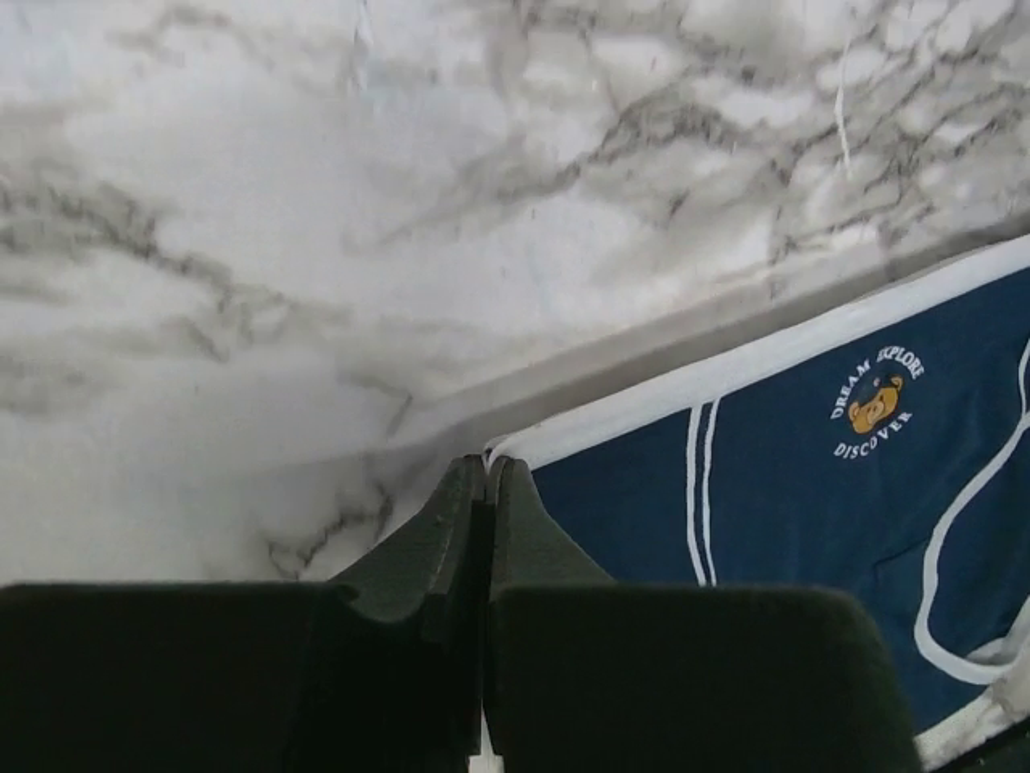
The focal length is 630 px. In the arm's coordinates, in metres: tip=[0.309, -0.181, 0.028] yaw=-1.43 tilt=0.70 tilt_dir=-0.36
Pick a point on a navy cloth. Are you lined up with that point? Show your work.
Navy cloth: at (816, 475)
Spot straight below the gripper: (476, 457)
Error right in the image ≈ 0.114 m
Error up in the image ≈ -0.022 m
Image right, in the arm's axes = (cos(yaw), sin(yaw)) = (cos(-1.43), sin(-1.43)) = (0.140, -0.990)
Image up, in the arm's axes = (-sin(yaw), cos(yaw)) = (0.990, 0.140)
Move = error right * image right + error up * image up = 0.114 * (0.140, -0.990) + (-0.022) * (0.990, 0.140) = (-0.006, -0.116) m
Goal = tip + move = (0.309, -0.181) + (-0.006, -0.116) = (0.303, -0.297) m
Distance to move = sqrt((-0.006)^2 + (-0.116)^2) = 0.116 m
Lined up (within 0.02 m)? 0.116 >= 0.02, so no
